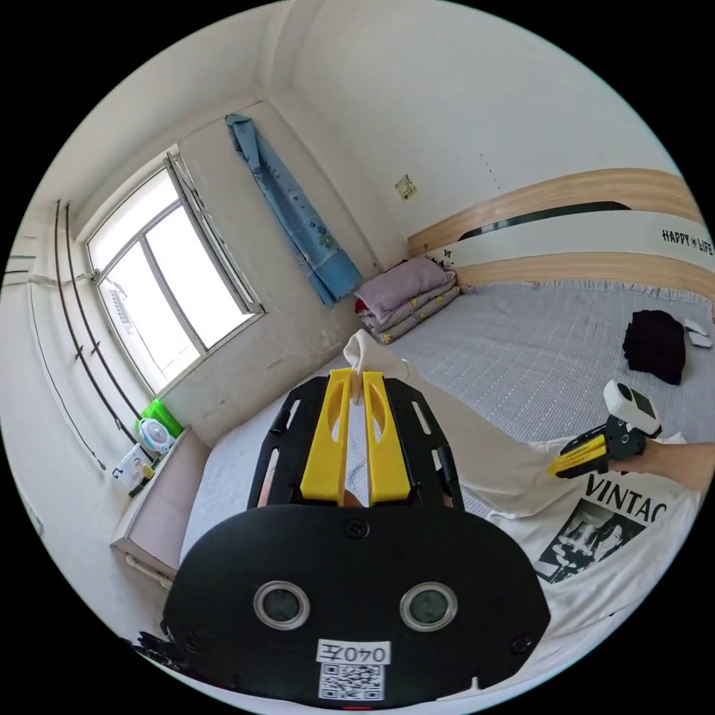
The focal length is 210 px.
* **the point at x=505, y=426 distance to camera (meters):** 0.4
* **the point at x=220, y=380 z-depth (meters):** 1.4
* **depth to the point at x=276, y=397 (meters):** 1.6
